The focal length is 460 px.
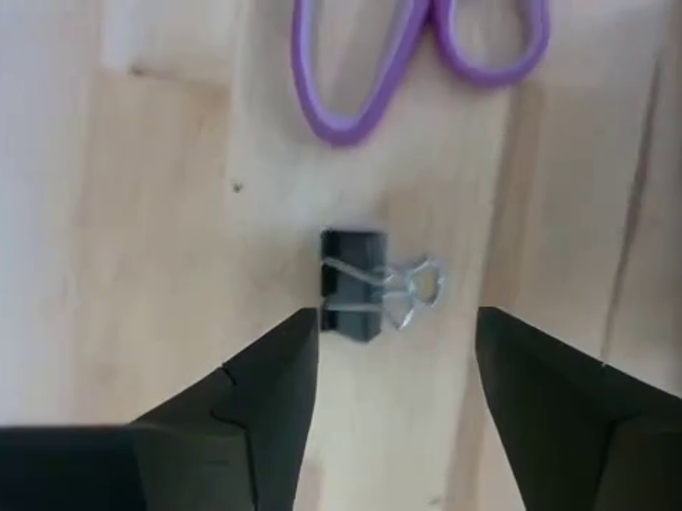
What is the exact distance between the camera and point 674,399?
0.204 ft

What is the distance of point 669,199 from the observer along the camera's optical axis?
14.0cm

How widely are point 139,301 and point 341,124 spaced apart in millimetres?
89

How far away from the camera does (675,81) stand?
136mm

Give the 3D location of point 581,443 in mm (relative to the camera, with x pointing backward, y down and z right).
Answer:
(-64, 27, 34)

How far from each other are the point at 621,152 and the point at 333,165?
9.1cm

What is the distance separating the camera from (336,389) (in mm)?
156

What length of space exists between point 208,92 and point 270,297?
2.68 inches

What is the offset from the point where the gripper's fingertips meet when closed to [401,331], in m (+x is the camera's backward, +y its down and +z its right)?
(-0.044, 0.007, 0.004)

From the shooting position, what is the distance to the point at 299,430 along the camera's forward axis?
0.284 ft

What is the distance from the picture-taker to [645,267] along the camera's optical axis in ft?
0.471

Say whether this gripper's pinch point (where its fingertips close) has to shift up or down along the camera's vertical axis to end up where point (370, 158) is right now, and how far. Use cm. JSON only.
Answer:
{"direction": "up", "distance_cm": 4.9}

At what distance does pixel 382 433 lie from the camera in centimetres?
15.7

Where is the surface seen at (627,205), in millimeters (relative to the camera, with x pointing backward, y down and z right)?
(-142, -16, 91)

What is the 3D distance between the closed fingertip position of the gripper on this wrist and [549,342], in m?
0.034

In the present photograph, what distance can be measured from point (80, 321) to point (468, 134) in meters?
0.143

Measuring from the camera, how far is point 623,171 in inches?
5.53

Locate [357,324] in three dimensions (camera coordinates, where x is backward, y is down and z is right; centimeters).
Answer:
(-14.9, 2.2, 0.5)

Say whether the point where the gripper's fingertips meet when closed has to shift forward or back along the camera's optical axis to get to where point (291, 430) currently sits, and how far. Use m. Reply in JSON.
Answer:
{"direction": "back", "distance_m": 0.028}

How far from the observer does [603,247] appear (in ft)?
0.472

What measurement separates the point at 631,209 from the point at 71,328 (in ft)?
0.620

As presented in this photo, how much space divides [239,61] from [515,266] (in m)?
0.109
